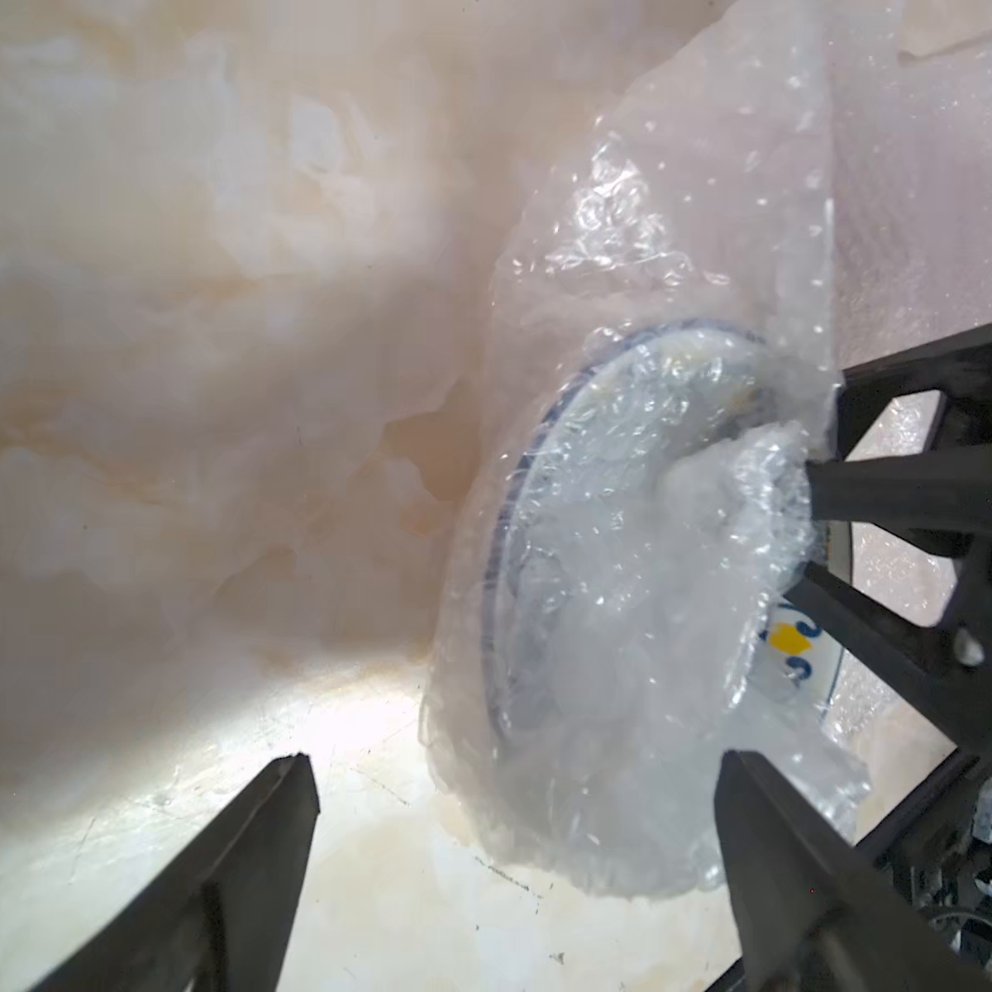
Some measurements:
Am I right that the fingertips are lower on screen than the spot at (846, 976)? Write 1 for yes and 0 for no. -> 0
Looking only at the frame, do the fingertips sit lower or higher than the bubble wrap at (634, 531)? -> lower
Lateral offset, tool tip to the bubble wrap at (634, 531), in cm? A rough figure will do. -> right by 3 cm
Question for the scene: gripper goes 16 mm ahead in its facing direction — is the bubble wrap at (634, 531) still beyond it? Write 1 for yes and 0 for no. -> 1
